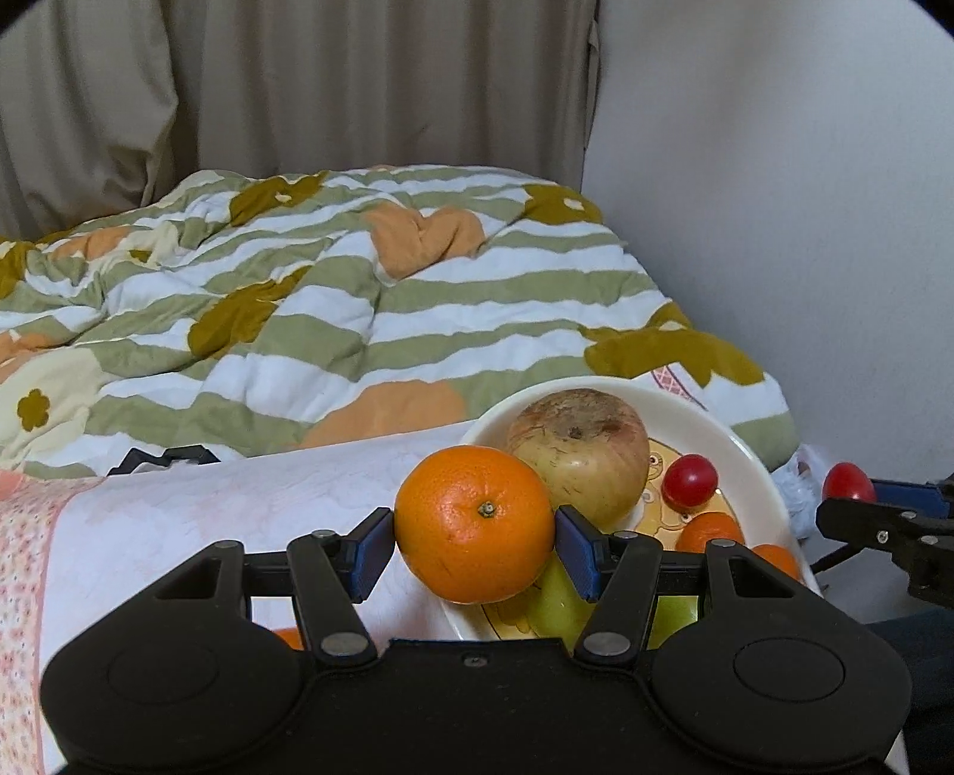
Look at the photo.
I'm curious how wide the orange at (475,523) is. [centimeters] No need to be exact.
Probably around 5 centimeters.
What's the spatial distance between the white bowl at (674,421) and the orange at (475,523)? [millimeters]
My estimate is 180 millimeters.
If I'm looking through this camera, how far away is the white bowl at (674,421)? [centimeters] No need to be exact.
Roughly 26 centimeters.
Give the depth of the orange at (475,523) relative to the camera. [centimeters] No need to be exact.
13 centimeters.
